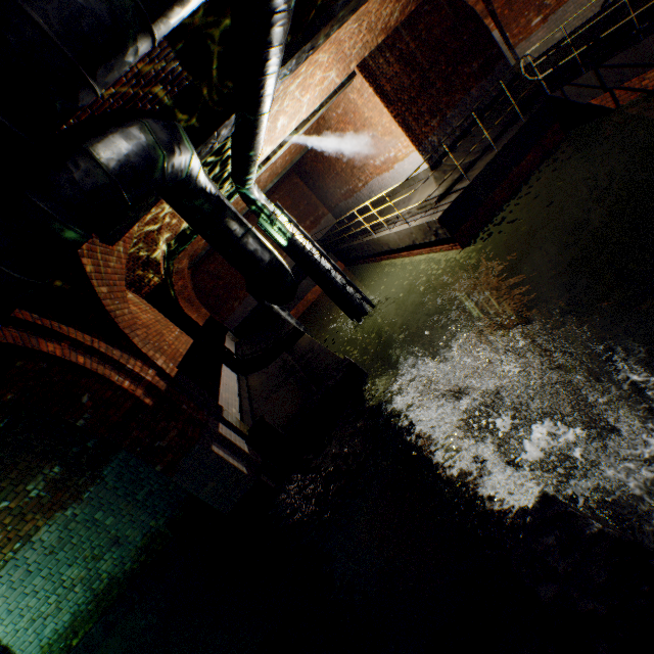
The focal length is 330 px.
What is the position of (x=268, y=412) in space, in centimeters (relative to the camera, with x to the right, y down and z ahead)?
(-123, 178, 684)

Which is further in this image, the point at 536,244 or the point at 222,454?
the point at 536,244

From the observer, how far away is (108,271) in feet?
16.0

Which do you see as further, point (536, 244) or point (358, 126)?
point (358, 126)

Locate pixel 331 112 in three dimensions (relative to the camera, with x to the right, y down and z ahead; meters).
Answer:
(0.18, -8.19, 12.52)

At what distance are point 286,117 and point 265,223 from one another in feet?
9.34

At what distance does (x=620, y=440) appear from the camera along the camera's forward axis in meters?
6.89

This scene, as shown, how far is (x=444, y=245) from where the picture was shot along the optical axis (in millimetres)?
9812

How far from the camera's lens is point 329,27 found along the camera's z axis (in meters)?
5.16

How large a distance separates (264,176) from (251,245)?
10363 mm

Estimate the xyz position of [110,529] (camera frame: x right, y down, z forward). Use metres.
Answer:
(-3.40, 3.19, 5.14)

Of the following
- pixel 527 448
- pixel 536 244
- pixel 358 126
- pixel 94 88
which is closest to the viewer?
pixel 94 88

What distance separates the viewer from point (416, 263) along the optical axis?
39.4 ft

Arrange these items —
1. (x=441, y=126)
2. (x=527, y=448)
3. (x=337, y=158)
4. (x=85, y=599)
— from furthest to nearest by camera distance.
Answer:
(x=337, y=158) → (x=441, y=126) → (x=527, y=448) → (x=85, y=599)

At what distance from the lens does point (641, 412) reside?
23.4 ft

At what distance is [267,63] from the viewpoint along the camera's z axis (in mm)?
3826

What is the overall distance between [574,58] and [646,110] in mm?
2844

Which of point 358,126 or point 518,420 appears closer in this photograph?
point 518,420

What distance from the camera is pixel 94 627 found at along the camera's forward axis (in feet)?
17.0

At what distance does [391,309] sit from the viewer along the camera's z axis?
1805 cm

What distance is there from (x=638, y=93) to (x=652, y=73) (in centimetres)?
48

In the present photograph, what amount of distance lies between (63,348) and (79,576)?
391 cm

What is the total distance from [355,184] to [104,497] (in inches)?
582
